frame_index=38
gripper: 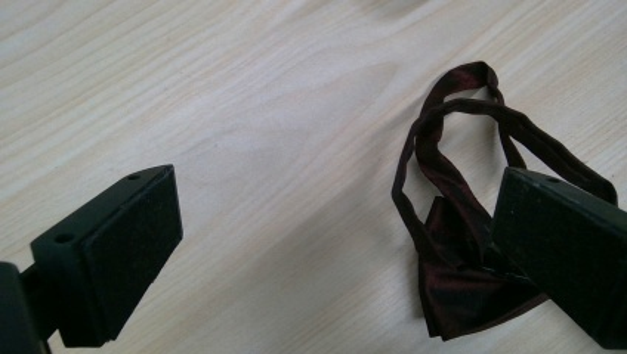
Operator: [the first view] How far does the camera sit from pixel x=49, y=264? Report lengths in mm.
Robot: 56 mm
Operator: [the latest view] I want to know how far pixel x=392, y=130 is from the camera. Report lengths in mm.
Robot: 157 mm
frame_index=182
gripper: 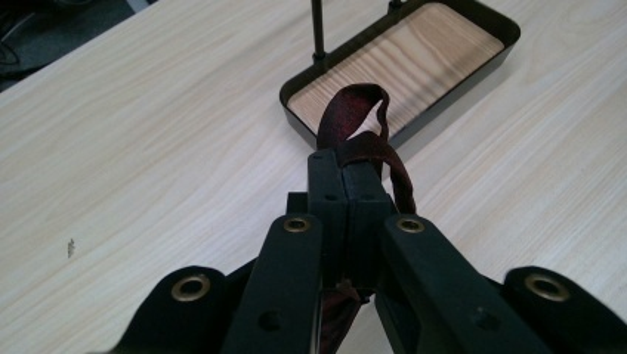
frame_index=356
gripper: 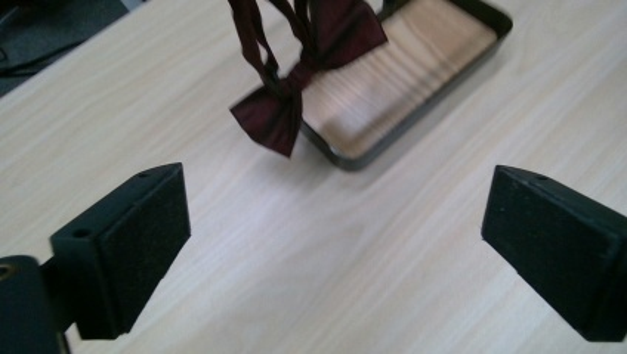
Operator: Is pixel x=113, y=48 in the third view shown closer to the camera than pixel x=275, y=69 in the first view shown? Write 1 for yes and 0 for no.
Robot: 0
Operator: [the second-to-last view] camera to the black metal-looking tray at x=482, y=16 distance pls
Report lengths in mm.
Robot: 295 mm
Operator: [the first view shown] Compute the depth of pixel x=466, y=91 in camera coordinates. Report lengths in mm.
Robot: 158 mm
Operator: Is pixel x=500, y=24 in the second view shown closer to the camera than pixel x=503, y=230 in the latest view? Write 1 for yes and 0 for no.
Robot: 0
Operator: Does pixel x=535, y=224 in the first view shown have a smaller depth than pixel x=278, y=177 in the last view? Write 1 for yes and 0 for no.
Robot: 1
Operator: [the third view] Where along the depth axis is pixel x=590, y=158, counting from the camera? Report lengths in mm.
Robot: 258 mm
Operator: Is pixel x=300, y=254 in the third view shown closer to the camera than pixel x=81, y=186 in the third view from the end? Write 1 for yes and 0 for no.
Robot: 0
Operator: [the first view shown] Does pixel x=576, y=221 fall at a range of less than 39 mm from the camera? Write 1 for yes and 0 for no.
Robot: 0
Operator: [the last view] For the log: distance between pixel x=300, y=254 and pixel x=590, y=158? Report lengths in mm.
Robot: 247 mm
